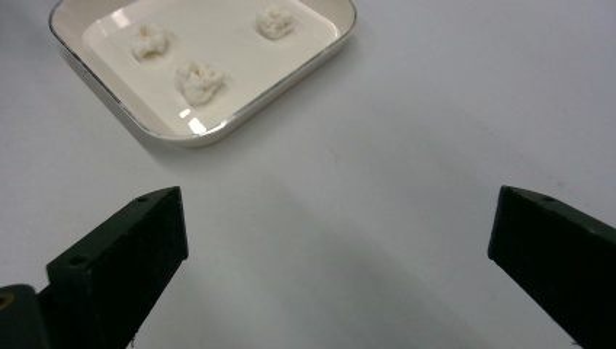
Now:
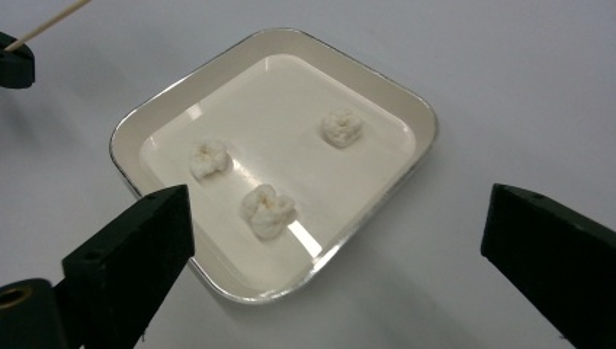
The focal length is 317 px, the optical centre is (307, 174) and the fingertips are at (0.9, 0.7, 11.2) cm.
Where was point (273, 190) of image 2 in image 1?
[205, 63]
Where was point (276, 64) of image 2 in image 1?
out of view
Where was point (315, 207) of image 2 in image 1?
[244, 83]
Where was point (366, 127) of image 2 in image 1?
[298, 23]
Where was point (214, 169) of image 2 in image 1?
[153, 48]
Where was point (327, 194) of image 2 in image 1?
[255, 73]
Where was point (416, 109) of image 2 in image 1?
[341, 7]
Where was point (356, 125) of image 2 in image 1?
[286, 18]
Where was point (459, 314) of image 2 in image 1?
[356, 163]
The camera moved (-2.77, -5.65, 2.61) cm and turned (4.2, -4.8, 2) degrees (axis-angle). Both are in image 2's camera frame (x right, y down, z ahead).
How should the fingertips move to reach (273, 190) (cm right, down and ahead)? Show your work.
Match in image 1: (205, 63)
Lens distortion: small
Without the rotation = (205, 63) rotated by (-4.2, 4.8, -2) degrees = (232, 94)
Parallax in y = 94 - 190 = -96 px
Pixels from centre = 94 - 174 = -80 px
Depth = (focal length · move down - pixels from centre · move ahead) / parallax = (317 · (-5.65) - (-80) · 2.61) / (-96) = (-1791.05 - (-208.8)) / (-96) = -1582.25 / (-96) = 16.5 cm
Right of the camera = (x - centre x) · depth / focal length = (273 - 307) · 16.5 / 317 = -1.8 cm
Down from the camera = (y - centre y) · depth / focal length = (190 - 174) · 16.5 / 317 = 0.8 cm
Offset = (right, down, depth) - fingertips = (-1.8, 0.8, 16.5) - (0.9, 0.7, 11.2) = (-2.7, 0.1, 5.3) cm
If I closed now, would that point be between the fingertips? no
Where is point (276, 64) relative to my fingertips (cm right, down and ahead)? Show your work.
Match in image 1: out of view, so can't triangulate
Depth ≈ 23.3 cm
Right of the camera = (x - centre x) · depth / focal length = (276 - 307) · 23.3 / 317 = -2.3 cm
Down from the camera = (y - centre y) · depth / focal length = (64 - 174) · 23.3 / 317 = -8.1 cm
Offset = (right, down, depth) - fingertips = (-2.3, -8.1, 23.3) - (0.9, 0.7, 11.2) = (-3.2, -8.8, 12.1) cm
If I closed now, would that point be between the fingertips? no
